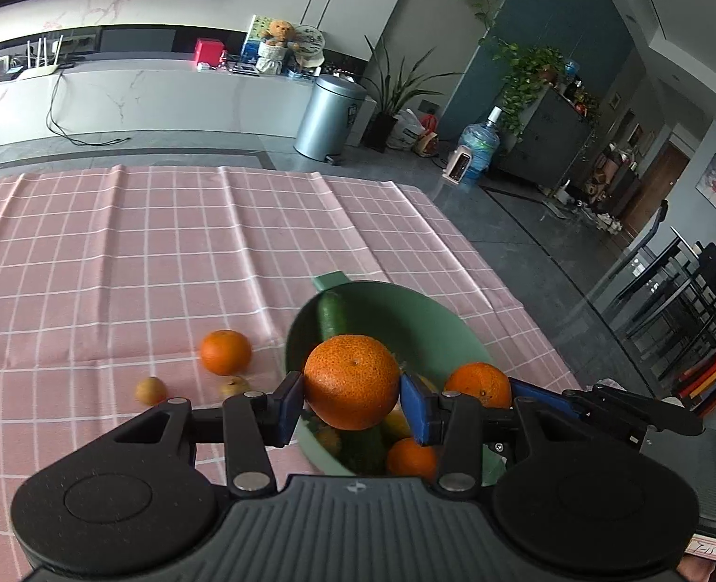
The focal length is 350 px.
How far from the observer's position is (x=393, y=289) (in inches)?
12.64

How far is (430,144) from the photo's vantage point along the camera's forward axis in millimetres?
2197

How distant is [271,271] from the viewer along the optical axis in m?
0.39

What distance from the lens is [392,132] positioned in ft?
6.61

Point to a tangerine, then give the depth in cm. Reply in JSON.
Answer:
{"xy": [225, 353], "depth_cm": 26.1}

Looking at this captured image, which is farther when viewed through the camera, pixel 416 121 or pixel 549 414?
pixel 416 121

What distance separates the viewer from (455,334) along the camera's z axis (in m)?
0.33

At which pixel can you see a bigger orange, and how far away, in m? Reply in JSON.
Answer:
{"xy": [352, 382], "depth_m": 0.143}

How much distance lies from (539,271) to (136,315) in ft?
6.28

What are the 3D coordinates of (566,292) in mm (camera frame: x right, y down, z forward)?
(1189, 5, 1741)

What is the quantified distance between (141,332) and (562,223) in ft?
11.02

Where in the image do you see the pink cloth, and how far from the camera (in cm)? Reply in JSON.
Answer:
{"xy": [167, 246], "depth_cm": 35.3}

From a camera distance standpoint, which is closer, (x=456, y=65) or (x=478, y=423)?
(x=478, y=423)

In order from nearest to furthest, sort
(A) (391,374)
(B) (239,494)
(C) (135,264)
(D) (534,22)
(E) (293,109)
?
(B) (239,494)
(A) (391,374)
(C) (135,264)
(E) (293,109)
(D) (534,22)

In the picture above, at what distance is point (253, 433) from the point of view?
0.260 feet

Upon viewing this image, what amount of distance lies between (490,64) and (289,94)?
1578mm

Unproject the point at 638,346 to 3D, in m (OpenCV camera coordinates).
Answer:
(1.888, 0.366, 1.762)

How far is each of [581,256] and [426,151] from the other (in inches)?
58.15

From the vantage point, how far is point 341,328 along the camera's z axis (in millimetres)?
263

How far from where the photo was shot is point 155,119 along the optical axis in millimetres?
1255
